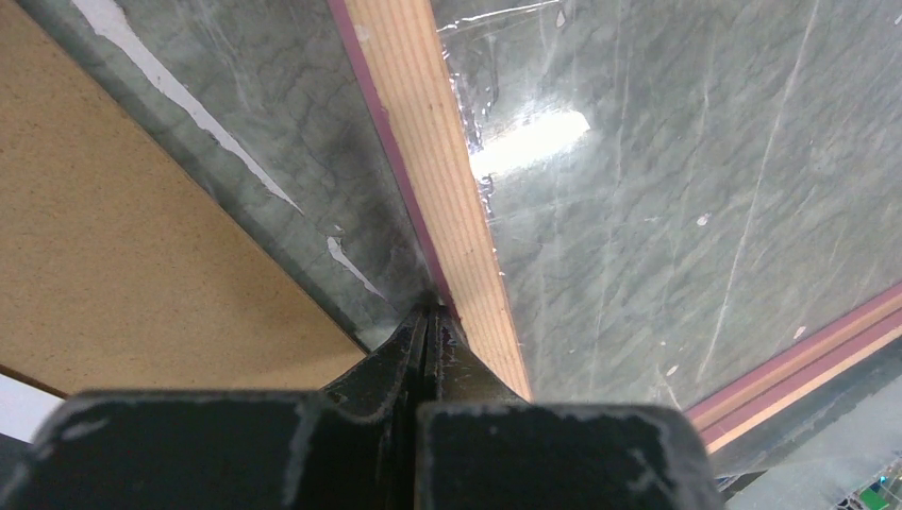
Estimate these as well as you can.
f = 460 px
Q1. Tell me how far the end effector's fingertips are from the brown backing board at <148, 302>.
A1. 7.8 cm in a straight line.

